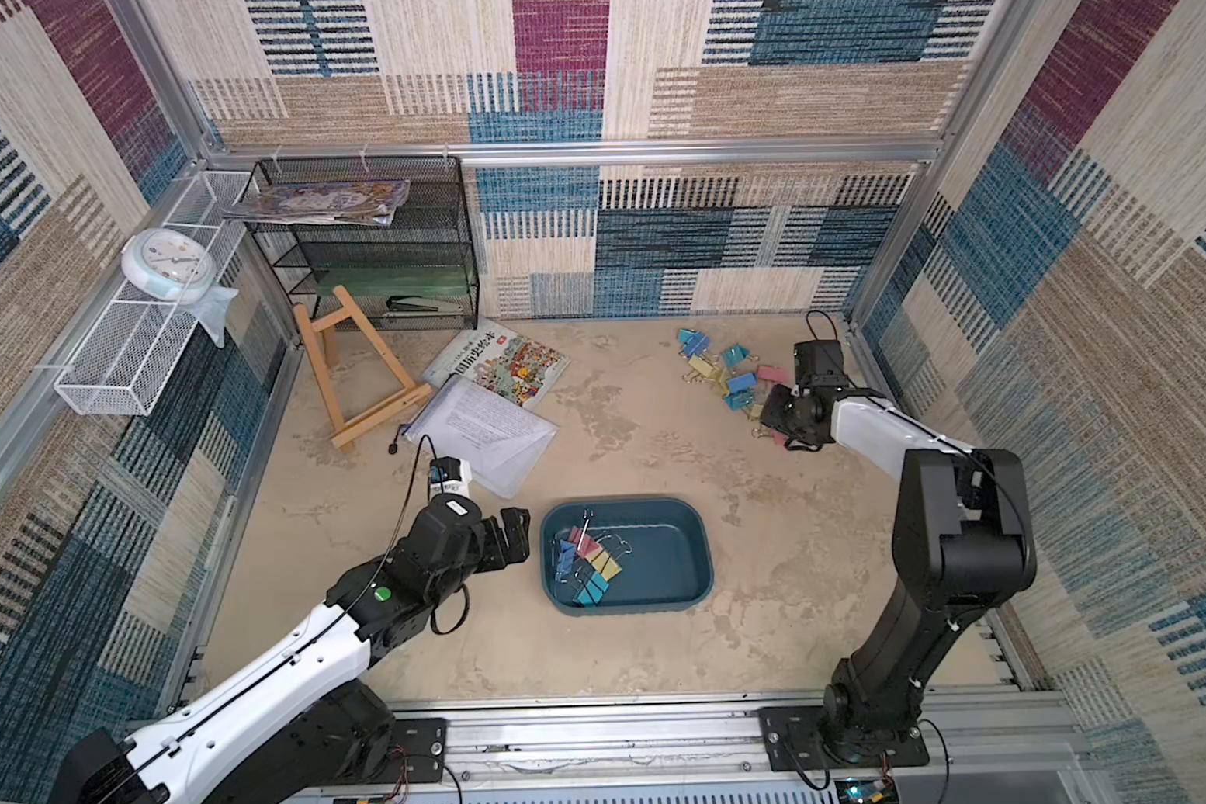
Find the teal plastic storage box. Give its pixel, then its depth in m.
(674, 574), 0.893 m
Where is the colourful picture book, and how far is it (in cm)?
(521, 368), 113.9 cm
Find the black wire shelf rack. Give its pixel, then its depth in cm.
(422, 261), 113.9 cm
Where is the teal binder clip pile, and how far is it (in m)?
(736, 353), 1.112 m
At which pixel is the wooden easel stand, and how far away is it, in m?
(414, 394), 1.050 m
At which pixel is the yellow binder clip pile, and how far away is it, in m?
(701, 366), 1.140 m
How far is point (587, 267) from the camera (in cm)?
117.0
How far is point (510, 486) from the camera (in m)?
0.986
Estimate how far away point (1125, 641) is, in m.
0.694
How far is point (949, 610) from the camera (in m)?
0.533
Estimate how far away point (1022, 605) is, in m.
0.847
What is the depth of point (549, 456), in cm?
102.3
